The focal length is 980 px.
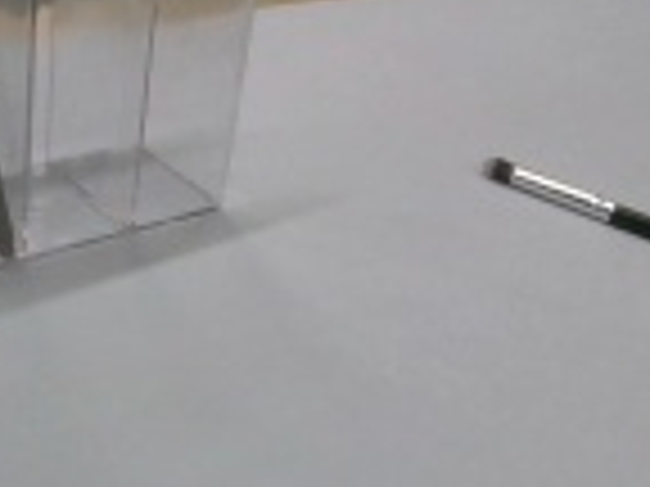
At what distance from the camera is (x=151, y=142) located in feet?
1.015

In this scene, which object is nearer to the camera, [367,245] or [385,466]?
[385,466]

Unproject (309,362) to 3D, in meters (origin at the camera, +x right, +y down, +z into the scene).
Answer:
(-0.006, 0.034, 0.284)

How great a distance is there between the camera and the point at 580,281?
35.5cm

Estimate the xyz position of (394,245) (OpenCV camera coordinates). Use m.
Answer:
(0.023, 0.001, 0.352)

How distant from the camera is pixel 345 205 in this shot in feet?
1.222

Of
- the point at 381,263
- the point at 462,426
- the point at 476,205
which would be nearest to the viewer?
the point at 462,426

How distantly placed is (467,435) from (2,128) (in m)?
0.152

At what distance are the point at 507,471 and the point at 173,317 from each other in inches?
3.97

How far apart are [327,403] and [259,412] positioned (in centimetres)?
2.0

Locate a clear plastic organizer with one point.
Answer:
(47, 87)

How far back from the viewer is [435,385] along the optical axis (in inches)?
11.31

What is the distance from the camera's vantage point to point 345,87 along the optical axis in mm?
476

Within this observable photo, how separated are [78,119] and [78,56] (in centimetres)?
2.0

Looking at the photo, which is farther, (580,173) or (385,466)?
(580,173)

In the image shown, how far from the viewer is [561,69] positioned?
0.550 metres

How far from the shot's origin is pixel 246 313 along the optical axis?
0.300m

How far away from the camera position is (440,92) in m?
0.492
